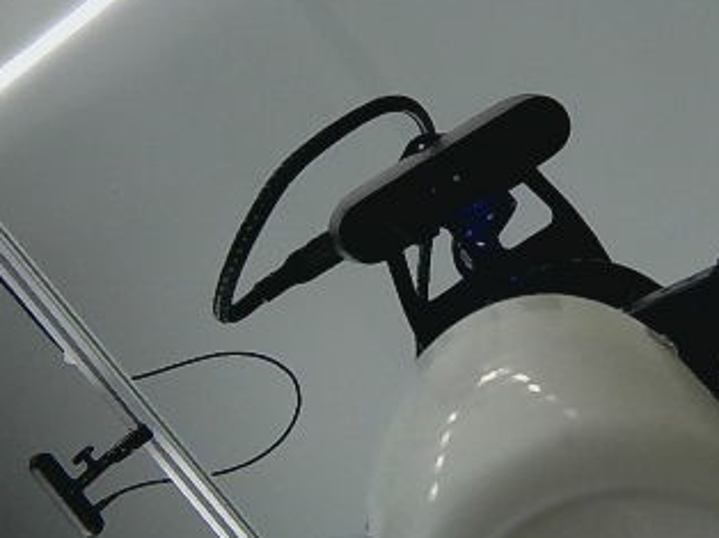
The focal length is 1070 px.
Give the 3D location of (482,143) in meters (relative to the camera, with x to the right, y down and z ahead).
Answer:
(0.041, -0.042, 0.352)

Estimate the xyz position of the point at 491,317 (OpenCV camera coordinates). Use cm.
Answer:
(2.5, 0.9, 20.5)

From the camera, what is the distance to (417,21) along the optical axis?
8.123ft

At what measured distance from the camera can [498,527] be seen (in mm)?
132

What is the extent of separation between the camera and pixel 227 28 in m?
2.519

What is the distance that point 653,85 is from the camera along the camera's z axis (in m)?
2.447

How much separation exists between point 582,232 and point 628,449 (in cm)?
24.3

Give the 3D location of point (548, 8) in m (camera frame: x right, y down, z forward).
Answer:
(0.440, -0.613, 2.442)

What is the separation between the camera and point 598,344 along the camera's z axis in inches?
6.74

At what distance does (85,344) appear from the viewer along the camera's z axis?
1395 mm

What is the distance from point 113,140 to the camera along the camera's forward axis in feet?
8.484

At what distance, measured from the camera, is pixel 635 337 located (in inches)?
7.16

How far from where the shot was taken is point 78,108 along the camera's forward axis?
2.581 metres
